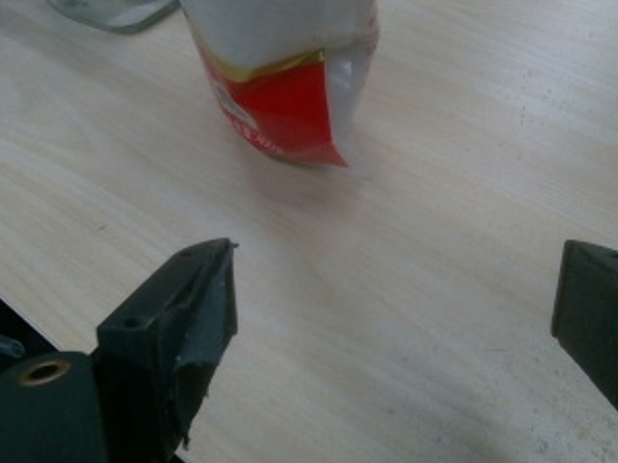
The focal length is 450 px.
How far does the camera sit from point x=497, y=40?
21.9 cm

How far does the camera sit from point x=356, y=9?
11.5 cm

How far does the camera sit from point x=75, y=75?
24.5 cm

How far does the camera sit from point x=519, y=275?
14.5 cm

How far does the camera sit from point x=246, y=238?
17.0 cm

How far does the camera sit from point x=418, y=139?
18.7 cm

